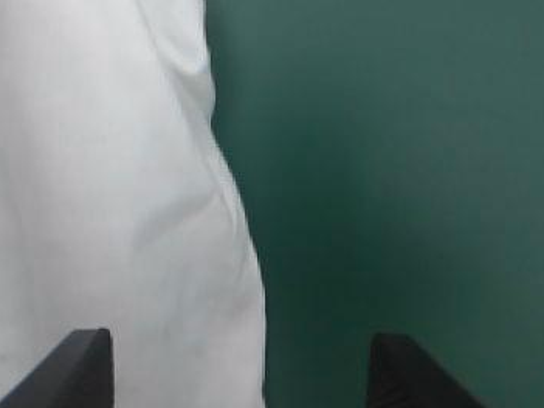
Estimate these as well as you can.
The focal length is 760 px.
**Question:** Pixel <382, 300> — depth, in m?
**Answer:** That's 0.191 metres.

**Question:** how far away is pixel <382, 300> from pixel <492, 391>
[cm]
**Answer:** roughly 3.4 centimetres

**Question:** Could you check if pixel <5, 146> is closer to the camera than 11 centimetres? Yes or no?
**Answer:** No

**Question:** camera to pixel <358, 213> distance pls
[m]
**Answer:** Looks like 0.189 metres.

